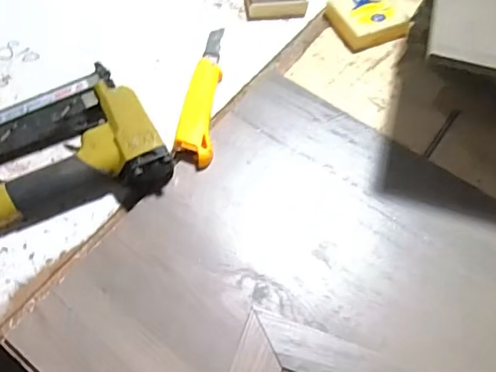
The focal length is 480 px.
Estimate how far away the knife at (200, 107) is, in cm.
50.9
